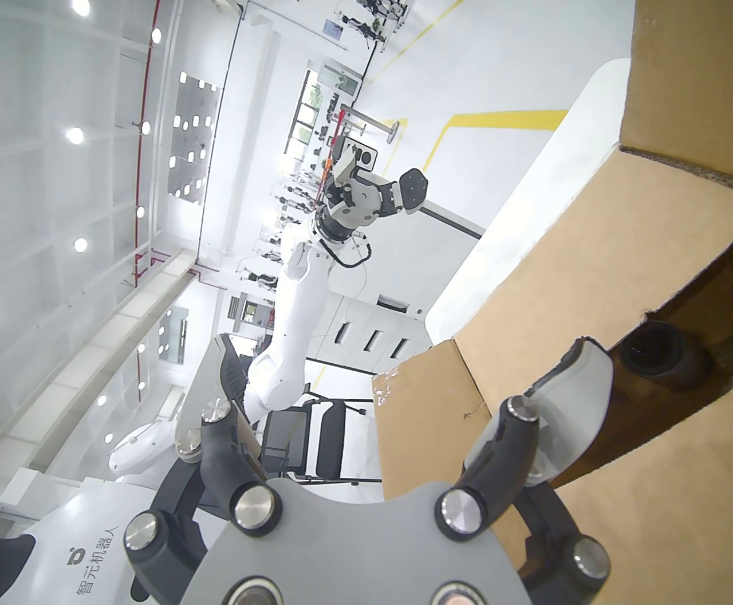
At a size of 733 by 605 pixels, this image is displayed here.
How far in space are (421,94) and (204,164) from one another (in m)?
3.887

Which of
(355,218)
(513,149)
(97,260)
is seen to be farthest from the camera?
(97,260)

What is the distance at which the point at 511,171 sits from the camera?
1.511 metres

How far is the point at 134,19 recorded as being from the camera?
3.153 metres

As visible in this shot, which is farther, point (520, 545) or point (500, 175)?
point (500, 175)

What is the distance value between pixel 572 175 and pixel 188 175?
6029 mm

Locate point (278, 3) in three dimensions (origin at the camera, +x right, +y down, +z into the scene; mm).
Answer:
(-1232, -4430, 3746)

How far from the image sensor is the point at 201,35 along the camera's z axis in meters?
3.872

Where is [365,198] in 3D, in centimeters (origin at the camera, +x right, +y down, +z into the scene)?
(0.4, -14.9, 39.7)

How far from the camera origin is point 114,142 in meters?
3.622

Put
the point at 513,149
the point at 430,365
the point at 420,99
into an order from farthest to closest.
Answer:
1. the point at 420,99
2. the point at 513,149
3. the point at 430,365

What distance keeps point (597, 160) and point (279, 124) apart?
5379mm

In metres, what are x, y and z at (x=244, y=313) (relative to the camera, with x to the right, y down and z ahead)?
(-2.084, 0.193, 4.927)

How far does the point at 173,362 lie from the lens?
5610 millimetres

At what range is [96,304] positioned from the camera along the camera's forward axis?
4216 millimetres

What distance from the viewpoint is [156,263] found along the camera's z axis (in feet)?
17.574

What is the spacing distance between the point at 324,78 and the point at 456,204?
13.156 ft

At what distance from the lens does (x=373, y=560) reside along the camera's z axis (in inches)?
1.96

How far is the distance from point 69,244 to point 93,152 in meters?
1.253

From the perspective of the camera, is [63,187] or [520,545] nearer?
[520,545]

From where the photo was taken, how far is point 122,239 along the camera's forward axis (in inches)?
171.77

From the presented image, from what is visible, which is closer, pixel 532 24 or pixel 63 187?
pixel 532 24

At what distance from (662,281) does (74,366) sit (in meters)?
5.634
